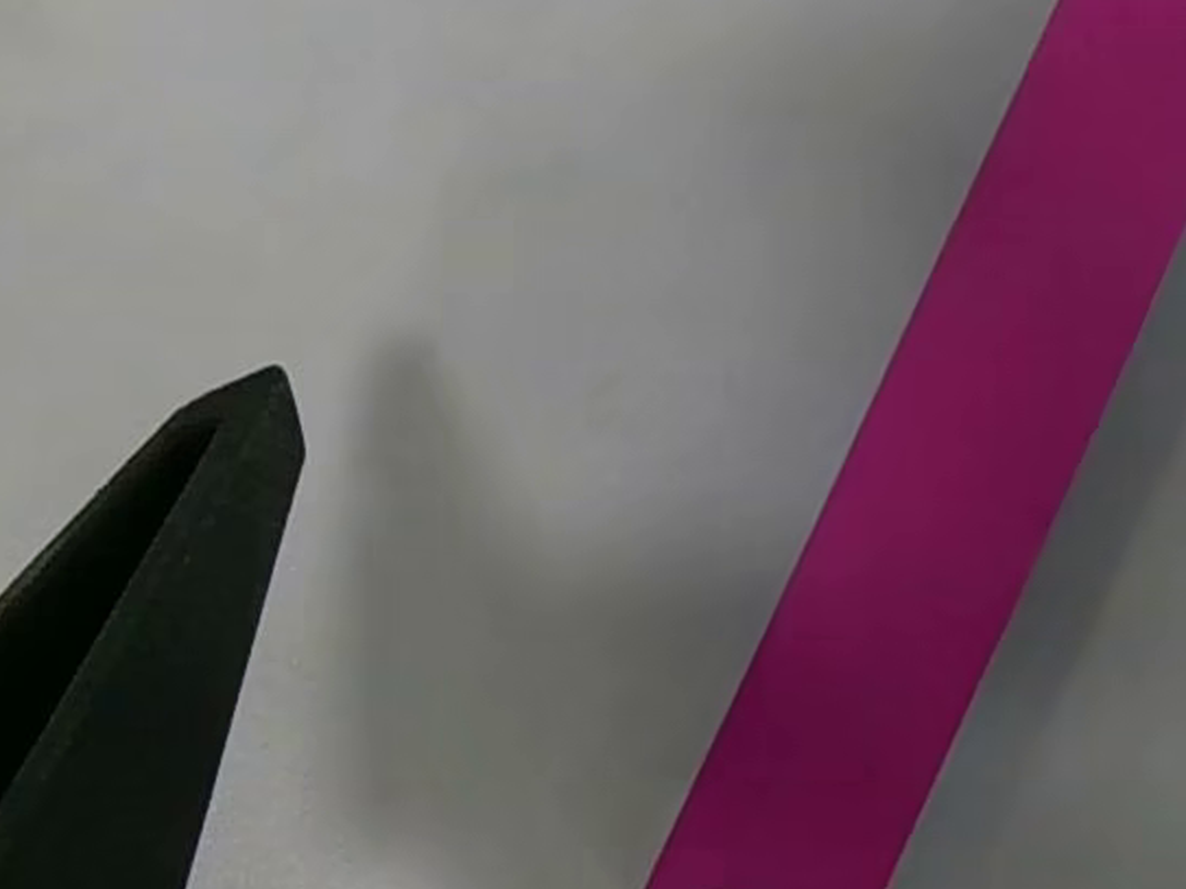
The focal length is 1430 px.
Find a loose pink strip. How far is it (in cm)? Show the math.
Position in the image: (992, 405)
Edge pixels: (888, 363), (1084, 453)
Size in pixels = √((1084 − 888)² + (453 − 363)²) = 216 px
True size ≈ 2.0 cm
Depth = focal length × true size ÷ size in pixels = 1430 × 2.0 ÷ 216 = 13.2 cm
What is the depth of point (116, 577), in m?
0.10
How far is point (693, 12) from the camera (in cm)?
15.2
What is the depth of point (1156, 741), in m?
0.14
